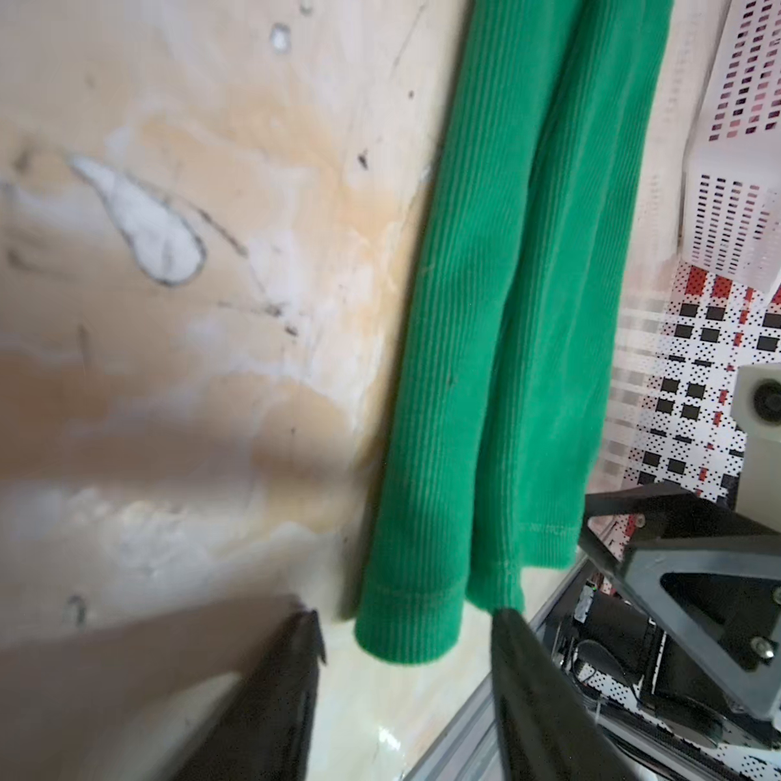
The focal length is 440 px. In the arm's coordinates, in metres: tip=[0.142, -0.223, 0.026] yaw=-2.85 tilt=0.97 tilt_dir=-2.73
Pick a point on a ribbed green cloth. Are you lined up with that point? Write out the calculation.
Ribbed green cloth: pixel (501, 399)
Spot straight below the gripper: (370, 622)
Error right in the picture ≈ 0.052 m
Error up in the picture ≈ 0.034 m
Picture right, in the arm's axes = (cos(yaw), sin(yaw)) = (cos(-2.85), sin(-2.85)) = (-0.958, -0.287)
Picture up, in the arm's axes = (-sin(yaw), cos(yaw)) = (0.287, -0.958)
Move = error right × picture right + error up × picture up = 0.052 × (-0.958, -0.287) + 0.034 × (0.287, -0.958) = (-0.040, -0.047) m
Goal = tip + move = (0.142, -0.223) + (-0.040, -0.047) = (0.102, -0.270) m
Length of the move = √((-0.040)² + (-0.047)²) = 0.062 m
Lined up (within 0.02 m)? 0.062 ≥ 0.02, so no
